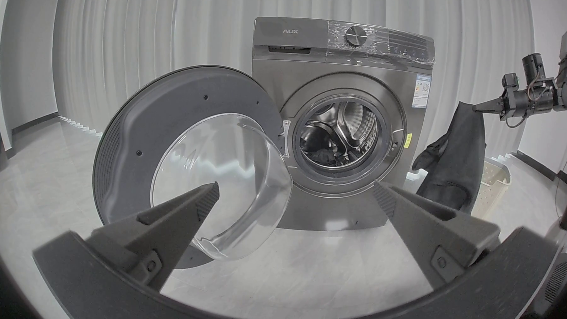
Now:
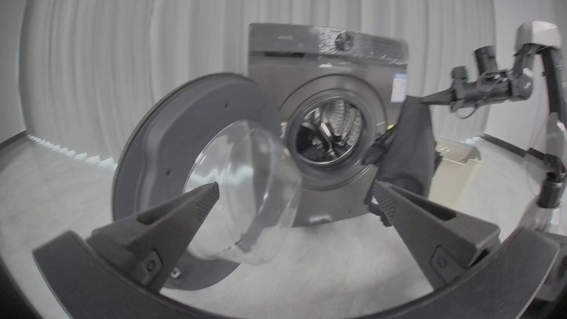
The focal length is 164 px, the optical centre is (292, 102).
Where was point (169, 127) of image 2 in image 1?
[142, 112]
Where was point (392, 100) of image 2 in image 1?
[414, 104]
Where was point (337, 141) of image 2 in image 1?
[355, 145]
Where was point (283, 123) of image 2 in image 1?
[287, 121]
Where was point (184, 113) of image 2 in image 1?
[158, 101]
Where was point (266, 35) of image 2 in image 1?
[270, 29]
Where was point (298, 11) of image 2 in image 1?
[318, 8]
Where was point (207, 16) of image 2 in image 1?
[226, 13]
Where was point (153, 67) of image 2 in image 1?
[176, 61]
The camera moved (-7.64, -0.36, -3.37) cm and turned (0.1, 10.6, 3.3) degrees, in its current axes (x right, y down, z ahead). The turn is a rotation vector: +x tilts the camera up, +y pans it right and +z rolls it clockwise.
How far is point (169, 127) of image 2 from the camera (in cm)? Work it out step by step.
Match in image 1: (142, 112)
Lens distortion: too large to triangulate
Depth by eye ≈ 15.9 cm
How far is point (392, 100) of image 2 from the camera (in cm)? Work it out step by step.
Match in image 1: (414, 104)
Lens distortion: too large to triangulate
Depth by eye ≈ 57.1 cm
